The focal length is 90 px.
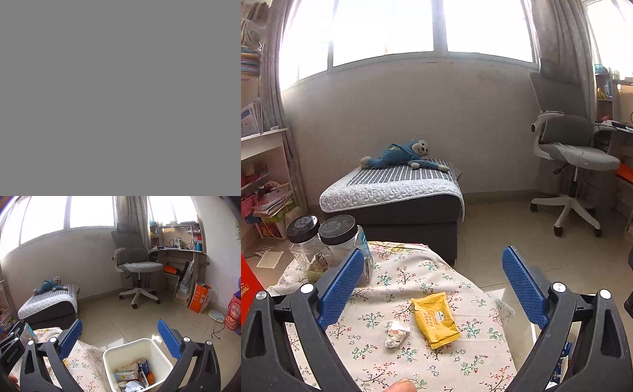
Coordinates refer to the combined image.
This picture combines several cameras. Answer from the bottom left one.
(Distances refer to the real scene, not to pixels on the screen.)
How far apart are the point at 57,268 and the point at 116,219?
110.3 centimetres

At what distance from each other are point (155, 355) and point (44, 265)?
1.391 m

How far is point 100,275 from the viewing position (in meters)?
1.290

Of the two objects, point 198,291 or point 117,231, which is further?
point 117,231

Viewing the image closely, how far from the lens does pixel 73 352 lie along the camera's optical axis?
1.001 ft

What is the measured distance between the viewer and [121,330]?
0.776m

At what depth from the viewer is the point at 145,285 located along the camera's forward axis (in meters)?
1.500

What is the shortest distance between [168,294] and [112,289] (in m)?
0.891

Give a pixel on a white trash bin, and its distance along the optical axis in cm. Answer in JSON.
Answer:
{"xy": [159, 351], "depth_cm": 29.0}

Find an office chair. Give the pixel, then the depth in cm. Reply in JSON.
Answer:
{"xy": [135, 266], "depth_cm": 86.3}

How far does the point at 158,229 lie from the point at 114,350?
1791 millimetres

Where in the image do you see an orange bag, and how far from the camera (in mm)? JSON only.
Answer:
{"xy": [200, 298], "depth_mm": 753}

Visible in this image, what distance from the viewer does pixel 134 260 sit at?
3.933 ft

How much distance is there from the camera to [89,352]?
34.4 centimetres

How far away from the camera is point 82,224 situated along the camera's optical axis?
0.930m

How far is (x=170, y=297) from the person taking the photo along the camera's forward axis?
123.9 centimetres

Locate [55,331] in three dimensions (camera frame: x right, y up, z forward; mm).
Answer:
(-372, -210, 405)

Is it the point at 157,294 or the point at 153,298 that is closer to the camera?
the point at 153,298

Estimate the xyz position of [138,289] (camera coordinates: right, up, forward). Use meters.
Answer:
(0.234, 0.070, 1.223)

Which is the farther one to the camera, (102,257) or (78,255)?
(102,257)
